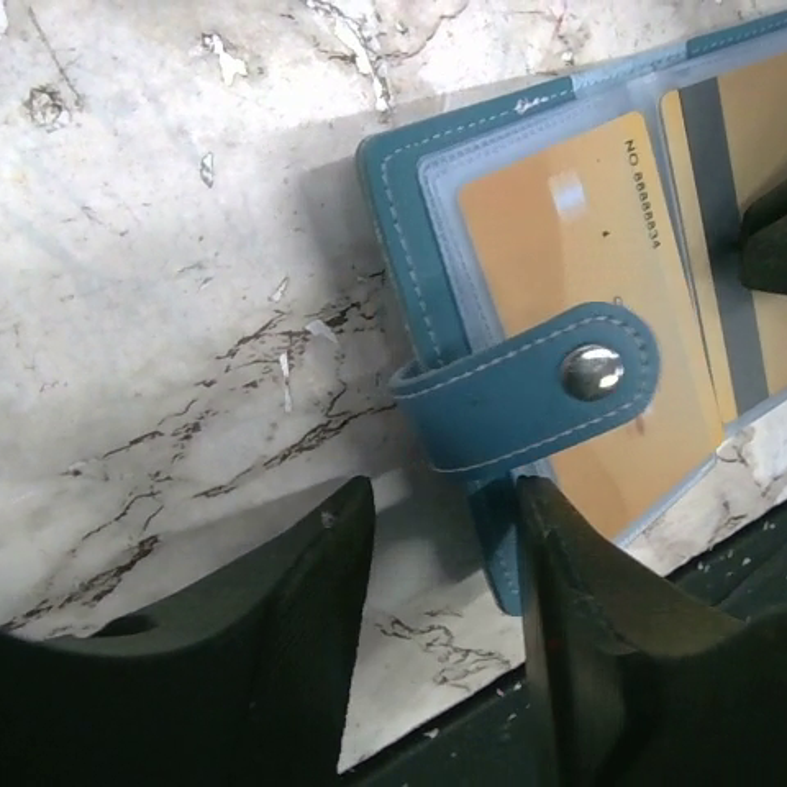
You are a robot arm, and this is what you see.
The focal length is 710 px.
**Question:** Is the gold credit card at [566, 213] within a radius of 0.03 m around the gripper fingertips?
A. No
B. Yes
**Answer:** A

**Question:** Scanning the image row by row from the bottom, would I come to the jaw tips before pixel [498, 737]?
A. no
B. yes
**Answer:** A

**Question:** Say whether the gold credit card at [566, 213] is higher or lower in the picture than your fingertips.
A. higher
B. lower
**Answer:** A

